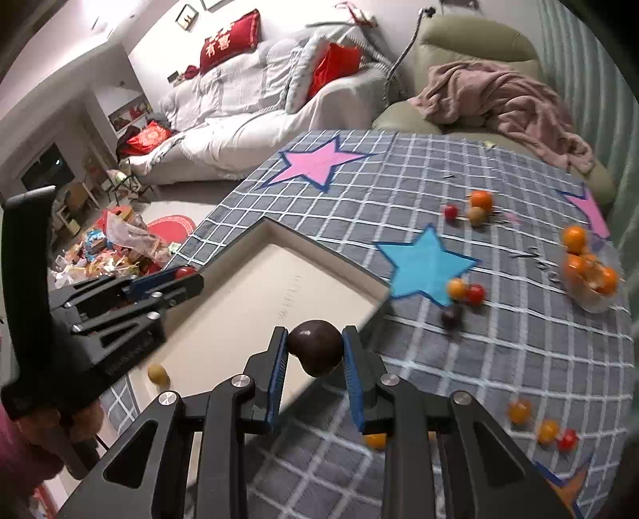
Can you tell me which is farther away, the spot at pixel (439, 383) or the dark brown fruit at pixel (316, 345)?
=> The spot at pixel (439, 383).
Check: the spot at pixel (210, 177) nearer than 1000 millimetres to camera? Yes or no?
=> No.
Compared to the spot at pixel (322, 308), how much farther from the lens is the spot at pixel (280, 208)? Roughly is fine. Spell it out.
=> One hundred thirty-eight millimetres.
